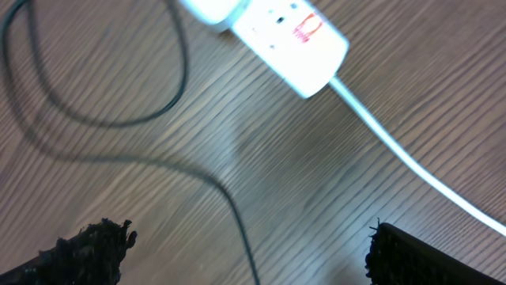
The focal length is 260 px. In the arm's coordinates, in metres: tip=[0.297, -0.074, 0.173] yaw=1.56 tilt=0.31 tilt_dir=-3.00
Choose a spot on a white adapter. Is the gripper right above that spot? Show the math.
White adapter: at (287, 32)
Spot straight below the gripper: (259, 153)
Gap right in the image ≈ 0.025 m
Gap up in the image ≈ 0.117 m
Image right, in the arm's axes = (cos(yaw), sin(yaw)) = (cos(1.56), sin(1.56)) = (0.011, 1.000)
Image up, in the arm's axes = (-sin(yaw), cos(yaw)) = (-1.000, 0.011)
Move = gap right × image right + gap up × image up = 0.025 × (0.011, 1.000) + 0.117 × (-1.000, 0.011) = (-0.117, 0.026) m
New position = tip + move = (0.297, -0.074) + (-0.117, 0.026) = (0.180, -0.048) m
Length of the move = √((-0.117)² + 0.026²) = 0.120 m
Lined up (within 0.02 m)? 0.120 ≥ 0.02, so no
